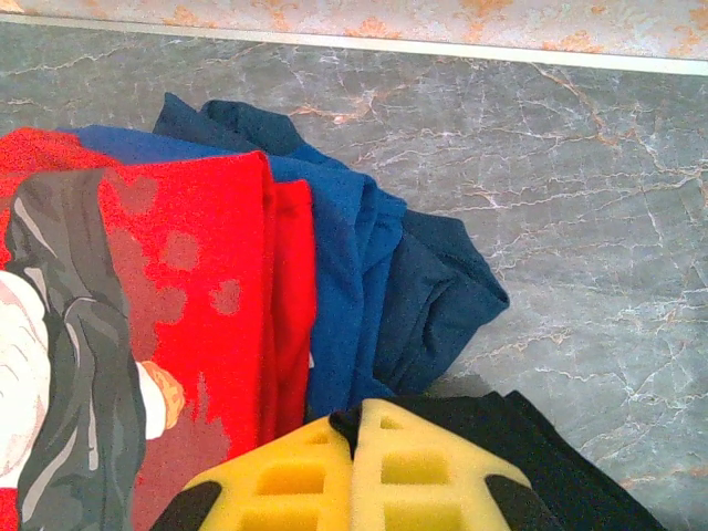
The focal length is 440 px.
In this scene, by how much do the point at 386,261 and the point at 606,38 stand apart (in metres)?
0.215

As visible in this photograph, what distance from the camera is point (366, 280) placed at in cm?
24.2

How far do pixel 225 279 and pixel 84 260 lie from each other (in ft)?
0.234

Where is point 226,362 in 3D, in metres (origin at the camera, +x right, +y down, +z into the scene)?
(-0.052, 0.040, 0.183)

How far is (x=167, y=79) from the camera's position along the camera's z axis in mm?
310

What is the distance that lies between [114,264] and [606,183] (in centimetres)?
29.0

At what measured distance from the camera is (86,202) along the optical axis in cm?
19.7

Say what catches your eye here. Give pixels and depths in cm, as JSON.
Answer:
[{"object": "red t-shirt", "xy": [210, 254], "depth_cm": 18.4}, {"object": "blue t-shirt", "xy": [343, 243], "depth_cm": 21.1}]

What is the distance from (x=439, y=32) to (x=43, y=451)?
33.2 cm

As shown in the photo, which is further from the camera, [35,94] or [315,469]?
[35,94]

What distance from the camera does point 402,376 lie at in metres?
0.248

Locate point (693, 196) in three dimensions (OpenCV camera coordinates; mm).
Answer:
(219, -45, 274)

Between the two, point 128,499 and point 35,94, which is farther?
point 35,94

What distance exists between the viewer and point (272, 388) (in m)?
0.195

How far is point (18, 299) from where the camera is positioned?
0.210 m

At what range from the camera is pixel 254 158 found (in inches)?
7.12

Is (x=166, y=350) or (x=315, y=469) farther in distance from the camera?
(x=166, y=350)

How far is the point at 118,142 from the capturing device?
247 millimetres
